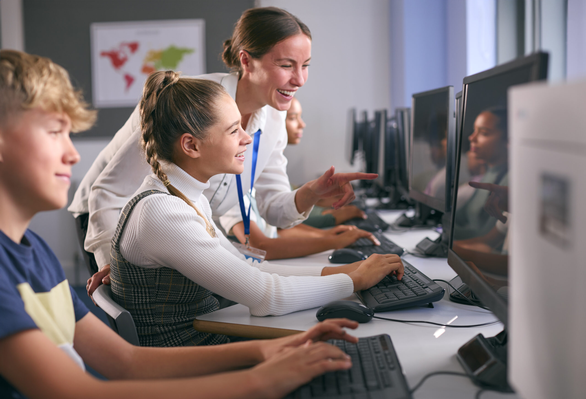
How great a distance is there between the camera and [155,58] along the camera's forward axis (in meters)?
4.19

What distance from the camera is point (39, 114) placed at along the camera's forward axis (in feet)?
2.28

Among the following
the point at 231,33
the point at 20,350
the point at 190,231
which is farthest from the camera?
the point at 231,33

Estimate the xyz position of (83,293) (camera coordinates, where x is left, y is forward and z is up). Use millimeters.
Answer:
(1717, 3873, -772)

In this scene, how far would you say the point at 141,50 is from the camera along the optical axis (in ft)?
13.7

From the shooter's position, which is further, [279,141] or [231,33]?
[231,33]

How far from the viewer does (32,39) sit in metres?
4.16

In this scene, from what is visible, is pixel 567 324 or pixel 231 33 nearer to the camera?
pixel 567 324

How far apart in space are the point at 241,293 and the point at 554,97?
769mm

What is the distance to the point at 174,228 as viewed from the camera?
104 cm

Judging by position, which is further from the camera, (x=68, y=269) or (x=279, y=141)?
(x=68, y=269)

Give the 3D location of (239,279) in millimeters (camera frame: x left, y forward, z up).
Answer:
(119, 1053, -179)

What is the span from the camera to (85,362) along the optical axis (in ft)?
2.87

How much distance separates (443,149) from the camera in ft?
5.11

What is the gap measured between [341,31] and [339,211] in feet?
7.75

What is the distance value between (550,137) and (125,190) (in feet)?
4.37

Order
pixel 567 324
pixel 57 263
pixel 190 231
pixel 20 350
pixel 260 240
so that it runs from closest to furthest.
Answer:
pixel 567 324 < pixel 20 350 < pixel 57 263 < pixel 190 231 < pixel 260 240

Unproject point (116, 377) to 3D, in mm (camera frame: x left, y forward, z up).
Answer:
(324, 867, -326)

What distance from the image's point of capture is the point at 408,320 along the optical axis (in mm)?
1060

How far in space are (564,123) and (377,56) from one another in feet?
13.3

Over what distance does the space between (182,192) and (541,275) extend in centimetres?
91

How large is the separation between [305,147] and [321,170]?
26 cm

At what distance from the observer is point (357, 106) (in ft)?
14.3
